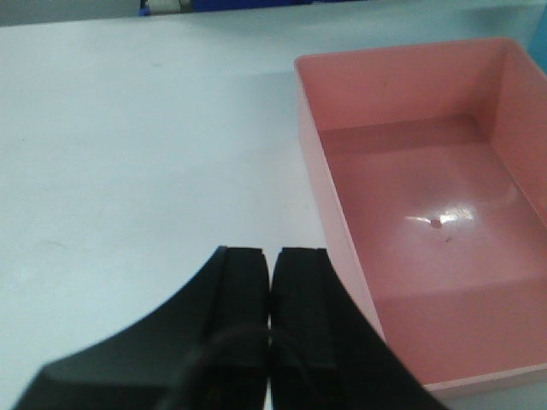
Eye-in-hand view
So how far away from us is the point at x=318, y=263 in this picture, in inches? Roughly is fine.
4 in.
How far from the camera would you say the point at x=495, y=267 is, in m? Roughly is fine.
0.38 m.
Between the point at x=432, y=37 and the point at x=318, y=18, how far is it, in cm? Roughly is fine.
16 cm.
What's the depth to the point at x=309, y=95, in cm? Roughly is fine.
43 cm.
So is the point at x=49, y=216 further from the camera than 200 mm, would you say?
Yes.
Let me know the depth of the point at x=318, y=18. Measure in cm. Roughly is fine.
60 cm.
